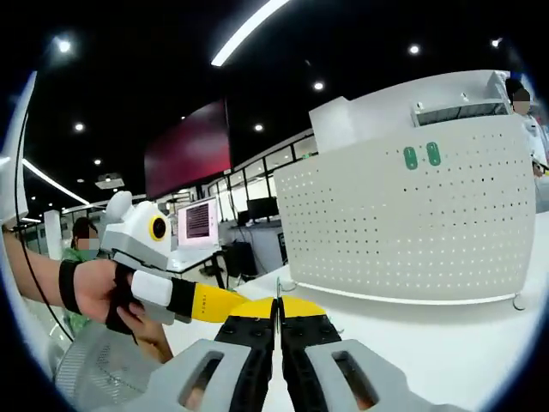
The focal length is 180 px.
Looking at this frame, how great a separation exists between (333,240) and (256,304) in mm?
381

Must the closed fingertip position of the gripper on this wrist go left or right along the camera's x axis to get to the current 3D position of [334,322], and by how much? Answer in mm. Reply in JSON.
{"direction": "right", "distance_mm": 113}

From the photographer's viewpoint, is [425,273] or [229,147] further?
[229,147]

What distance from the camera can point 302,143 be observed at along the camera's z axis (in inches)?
153.86

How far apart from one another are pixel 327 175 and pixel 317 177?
2.9cm

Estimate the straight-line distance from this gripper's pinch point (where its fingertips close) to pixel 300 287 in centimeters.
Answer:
44.9

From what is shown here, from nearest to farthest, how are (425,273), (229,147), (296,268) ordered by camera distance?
(425,273) → (296,268) → (229,147)

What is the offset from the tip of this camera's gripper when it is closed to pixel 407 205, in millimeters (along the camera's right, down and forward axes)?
(246, -69, 166)

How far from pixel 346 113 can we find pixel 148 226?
297.9 centimetres

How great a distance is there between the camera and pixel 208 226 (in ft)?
2.633

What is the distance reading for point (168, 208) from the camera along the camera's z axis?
15.417ft

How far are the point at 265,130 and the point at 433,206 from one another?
4.219 m

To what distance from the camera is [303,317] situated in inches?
3.10

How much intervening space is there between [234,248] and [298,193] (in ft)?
7.789

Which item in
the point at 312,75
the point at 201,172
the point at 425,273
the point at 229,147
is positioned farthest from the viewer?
the point at 312,75

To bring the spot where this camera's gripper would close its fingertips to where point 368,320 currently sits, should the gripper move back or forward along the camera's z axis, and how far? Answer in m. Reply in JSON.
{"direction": "forward", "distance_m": 0.169}

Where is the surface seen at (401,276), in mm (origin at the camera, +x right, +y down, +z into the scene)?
(273, 142, 312)

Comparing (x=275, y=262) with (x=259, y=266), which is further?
(x=259, y=266)

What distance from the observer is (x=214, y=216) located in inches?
31.20

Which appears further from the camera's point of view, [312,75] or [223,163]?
[312,75]

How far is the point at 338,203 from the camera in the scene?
41.4 cm

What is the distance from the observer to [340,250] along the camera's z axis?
0.426 metres

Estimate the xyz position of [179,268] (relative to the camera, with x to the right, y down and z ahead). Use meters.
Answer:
(-0.366, 0.209, 0.587)

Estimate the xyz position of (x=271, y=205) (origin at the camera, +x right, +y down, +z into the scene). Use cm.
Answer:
(-10.4, -12.0, 318.5)

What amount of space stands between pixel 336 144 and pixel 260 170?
112.17 inches

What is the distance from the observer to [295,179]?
0.501 metres

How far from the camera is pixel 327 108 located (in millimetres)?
2591
